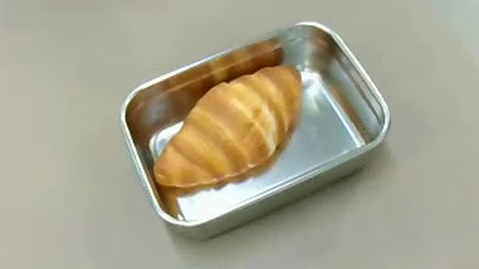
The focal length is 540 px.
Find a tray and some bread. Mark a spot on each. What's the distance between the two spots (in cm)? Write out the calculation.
Tray: at (343, 115), depth ≈ 44.5 cm
Bread: at (240, 123), depth ≈ 40.8 cm
Gap in the image plane ≈ 9.1 cm
Depth gap = 44.5 - 40.8 = 3.7 cm
Total distance = √(gap in the image plane² + depth gap²) = √(9.1² + 3.7²) = 9.8 cm
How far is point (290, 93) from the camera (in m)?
0.432
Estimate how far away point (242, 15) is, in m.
0.510
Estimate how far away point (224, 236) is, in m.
0.412
